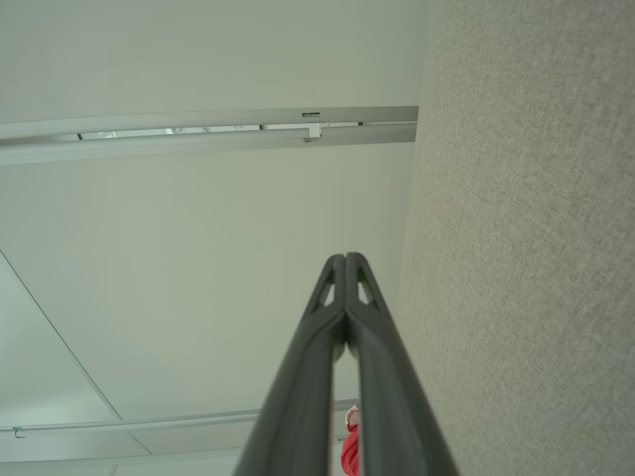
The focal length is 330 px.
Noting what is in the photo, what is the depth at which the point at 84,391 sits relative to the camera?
1.062 meters

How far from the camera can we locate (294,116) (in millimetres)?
658

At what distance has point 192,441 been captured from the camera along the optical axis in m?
1.189

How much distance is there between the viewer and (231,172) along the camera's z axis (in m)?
0.713

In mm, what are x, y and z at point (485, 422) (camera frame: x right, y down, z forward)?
(132, 145, 247)

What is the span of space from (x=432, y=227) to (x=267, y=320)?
2.330 ft

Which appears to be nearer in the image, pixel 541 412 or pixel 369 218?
pixel 541 412

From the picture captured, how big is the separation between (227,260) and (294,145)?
0.342 metres

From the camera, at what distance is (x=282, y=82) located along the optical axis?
623mm

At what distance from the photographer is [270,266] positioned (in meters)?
0.850

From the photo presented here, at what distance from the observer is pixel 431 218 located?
0.352m

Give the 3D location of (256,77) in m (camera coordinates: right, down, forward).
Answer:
(-0.113, -0.302, 0.617)

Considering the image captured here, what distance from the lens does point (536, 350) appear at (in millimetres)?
185

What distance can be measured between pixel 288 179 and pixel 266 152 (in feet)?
0.242

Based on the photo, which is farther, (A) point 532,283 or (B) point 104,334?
(B) point 104,334

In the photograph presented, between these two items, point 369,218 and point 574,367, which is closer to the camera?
point 574,367

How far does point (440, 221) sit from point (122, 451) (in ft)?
4.861
